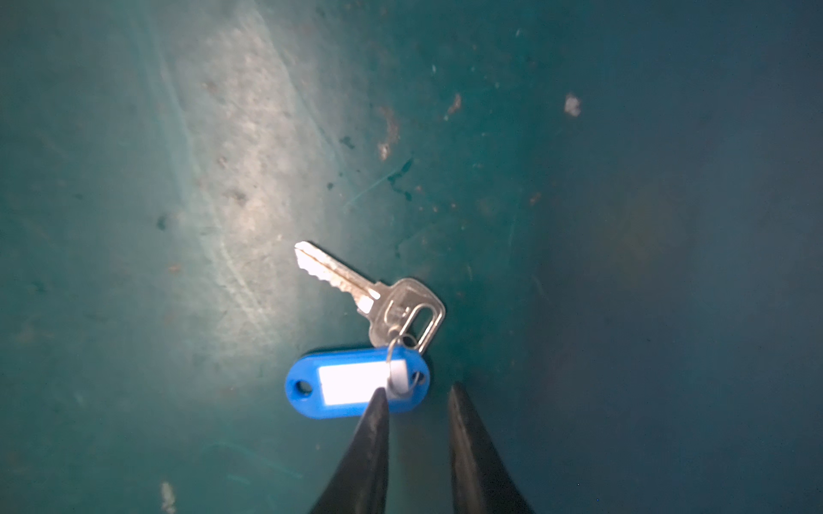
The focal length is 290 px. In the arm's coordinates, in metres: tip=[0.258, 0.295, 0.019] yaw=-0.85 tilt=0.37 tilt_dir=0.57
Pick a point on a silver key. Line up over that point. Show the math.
Silver key: pixel (392, 306)
Spot straight below the gripper: (409, 389)
Offset right in the image ≈ -0.005 m
Offset up in the image ≈ 0.027 m
Image right, in the arm's axes = (cos(yaw), sin(yaw)) = (cos(-0.85), sin(-0.85)) = (0.660, -0.751)
Image up, in the arm's axes = (-sin(yaw), cos(yaw)) = (0.751, 0.660)
Move = offset right * image right + offset up * image up = -0.005 * (0.660, -0.751) + 0.027 * (0.751, 0.660) = (0.017, 0.022) m
New position = tip + move = (0.258, 0.295) + (0.017, 0.022) = (0.275, 0.317) m
Length of the move = sqrt(0.017^2 + 0.022^2) = 0.028 m
Lined up already (within 0.02 m)? 0.028 >= 0.02, so no
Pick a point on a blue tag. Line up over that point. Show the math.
Blue tag: pixel (332, 381)
Spot straight below the gripper: (409, 389)
Offset right in the image ≈ -0.026 m
Offset up in the image ≈ 0.004 m
Image right, in the arm's axes = (cos(yaw), sin(yaw)) = (cos(-0.85), sin(-0.85)) = (0.660, -0.751)
Image up, in the arm's axes = (-sin(yaw), cos(yaw)) = (0.751, 0.660)
Move = offset right * image right + offset up * image up = -0.026 * (0.660, -0.751) + 0.004 * (0.751, 0.660) = (-0.014, 0.022) m
New position = tip + move = (0.258, 0.295) + (-0.014, 0.022) = (0.244, 0.317) m
Length of the move = sqrt((-0.014)^2 + 0.022^2) = 0.026 m
Lined up already (within 0.02 m)? 0.026 >= 0.02, so no
